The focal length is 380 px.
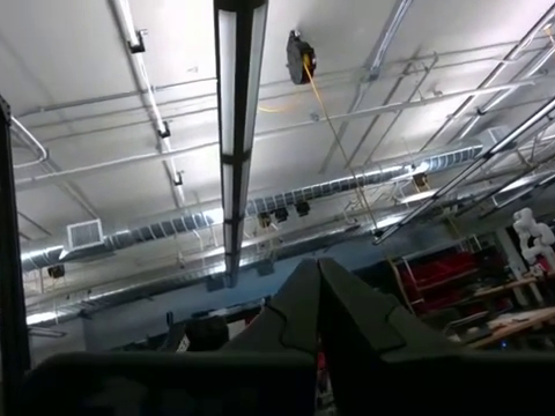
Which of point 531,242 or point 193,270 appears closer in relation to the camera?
point 531,242

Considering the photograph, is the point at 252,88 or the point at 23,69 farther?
the point at 23,69

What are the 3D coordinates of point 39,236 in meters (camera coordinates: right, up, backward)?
(-2.376, -0.283, -3.728)

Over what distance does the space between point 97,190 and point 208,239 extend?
1.581 metres

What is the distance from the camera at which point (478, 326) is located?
2.462m

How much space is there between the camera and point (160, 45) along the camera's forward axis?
230.7 cm

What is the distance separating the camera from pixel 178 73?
254.2cm

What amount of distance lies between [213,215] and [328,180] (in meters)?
1.342

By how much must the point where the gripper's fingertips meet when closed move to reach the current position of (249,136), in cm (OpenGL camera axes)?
(-17.6, 43.2, -207.6)

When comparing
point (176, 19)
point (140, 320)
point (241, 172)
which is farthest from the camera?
point (140, 320)

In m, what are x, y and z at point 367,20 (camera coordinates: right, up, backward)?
(0.618, 1.297, -2.580)

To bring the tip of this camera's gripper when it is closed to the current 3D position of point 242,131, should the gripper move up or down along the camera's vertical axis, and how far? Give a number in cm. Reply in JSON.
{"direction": "up", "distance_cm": 45.0}

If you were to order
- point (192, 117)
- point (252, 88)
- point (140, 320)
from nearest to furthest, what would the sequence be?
point (252, 88) → point (192, 117) → point (140, 320)

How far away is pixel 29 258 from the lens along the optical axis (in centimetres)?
356.7

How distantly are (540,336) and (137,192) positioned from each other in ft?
12.873

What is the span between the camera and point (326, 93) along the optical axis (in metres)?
3.146

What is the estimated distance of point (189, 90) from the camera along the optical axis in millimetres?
2700

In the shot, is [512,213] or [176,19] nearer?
[176,19]

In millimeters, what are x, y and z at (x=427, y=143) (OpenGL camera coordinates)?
(1784, 765, -4457)

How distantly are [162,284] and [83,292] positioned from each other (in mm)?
923

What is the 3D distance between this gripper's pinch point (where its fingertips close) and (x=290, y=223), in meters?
4.780

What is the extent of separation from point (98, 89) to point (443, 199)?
4283mm

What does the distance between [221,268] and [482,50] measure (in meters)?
3.657

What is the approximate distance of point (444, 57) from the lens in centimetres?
313.5

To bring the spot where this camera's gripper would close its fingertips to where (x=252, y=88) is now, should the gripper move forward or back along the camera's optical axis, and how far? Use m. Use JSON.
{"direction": "forward", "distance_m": 1.741}

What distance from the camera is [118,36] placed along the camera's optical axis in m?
2.172

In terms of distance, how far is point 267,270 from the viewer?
5035 millimetres
